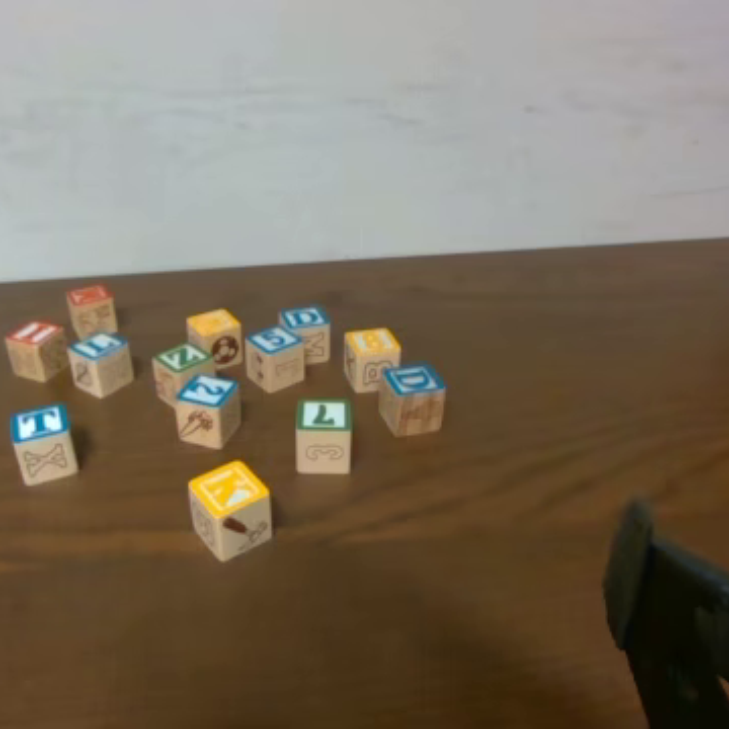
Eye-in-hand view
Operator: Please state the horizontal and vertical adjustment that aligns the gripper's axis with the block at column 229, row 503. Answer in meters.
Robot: 0.020 m left; 0.115 m down.
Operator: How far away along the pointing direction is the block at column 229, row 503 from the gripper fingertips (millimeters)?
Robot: 178 mm.
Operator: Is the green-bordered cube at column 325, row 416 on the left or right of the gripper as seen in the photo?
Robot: Right.
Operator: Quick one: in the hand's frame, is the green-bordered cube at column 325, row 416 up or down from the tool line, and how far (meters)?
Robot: 0.105 m down.
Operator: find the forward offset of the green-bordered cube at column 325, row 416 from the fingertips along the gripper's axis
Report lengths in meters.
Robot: 0.243 m.
